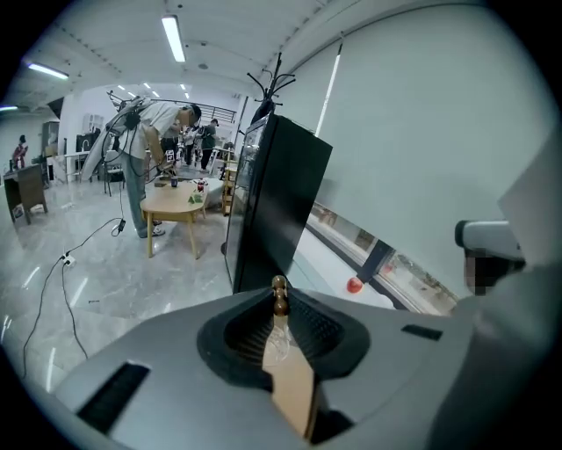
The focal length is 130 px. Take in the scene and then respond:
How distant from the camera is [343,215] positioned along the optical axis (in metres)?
0.80

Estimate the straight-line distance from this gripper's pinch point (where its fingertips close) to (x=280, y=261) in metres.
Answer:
0.78

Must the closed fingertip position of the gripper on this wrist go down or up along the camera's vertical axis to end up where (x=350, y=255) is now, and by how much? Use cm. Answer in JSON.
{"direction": "down", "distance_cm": 16.3}

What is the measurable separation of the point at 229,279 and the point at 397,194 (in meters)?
1.21

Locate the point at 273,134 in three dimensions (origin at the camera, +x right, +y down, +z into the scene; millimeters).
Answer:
(-35, -373, 484)

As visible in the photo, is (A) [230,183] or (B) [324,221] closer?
(B) [324,221]

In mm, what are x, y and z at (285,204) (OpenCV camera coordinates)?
(19, -103, 667)

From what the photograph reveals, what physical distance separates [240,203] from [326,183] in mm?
630

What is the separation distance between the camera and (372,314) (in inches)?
2.15

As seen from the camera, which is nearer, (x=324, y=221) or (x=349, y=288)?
(x=349, y=288)

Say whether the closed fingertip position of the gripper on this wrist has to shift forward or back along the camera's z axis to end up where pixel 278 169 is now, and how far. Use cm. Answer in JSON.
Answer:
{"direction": "forward", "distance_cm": 45.5}

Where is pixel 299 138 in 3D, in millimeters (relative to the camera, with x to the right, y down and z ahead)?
(80, -386, 531)

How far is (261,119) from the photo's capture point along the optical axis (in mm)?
506

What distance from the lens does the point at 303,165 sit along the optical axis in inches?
23.88

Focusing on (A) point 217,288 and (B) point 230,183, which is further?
(B) point 230,183

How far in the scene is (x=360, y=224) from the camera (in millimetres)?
700

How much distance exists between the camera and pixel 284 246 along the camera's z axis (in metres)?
0.81

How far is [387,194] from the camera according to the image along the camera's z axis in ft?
1.86

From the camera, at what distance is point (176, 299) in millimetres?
661

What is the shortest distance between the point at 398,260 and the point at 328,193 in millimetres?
639

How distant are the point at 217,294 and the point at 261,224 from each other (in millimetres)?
614

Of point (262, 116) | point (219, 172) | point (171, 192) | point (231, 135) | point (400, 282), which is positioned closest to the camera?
point (400, 282)

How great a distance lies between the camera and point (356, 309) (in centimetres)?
6.0

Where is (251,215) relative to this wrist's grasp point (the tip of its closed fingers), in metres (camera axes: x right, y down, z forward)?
(-0.152, -0.095, 0.504)

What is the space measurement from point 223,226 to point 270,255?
3.340 ft

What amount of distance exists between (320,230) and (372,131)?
824 mm

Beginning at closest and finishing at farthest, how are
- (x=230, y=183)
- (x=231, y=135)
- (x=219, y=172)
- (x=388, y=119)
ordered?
(x=388, y=119) < (x=230, y=183) < (x=219, y=172) < (x=231, y=135)
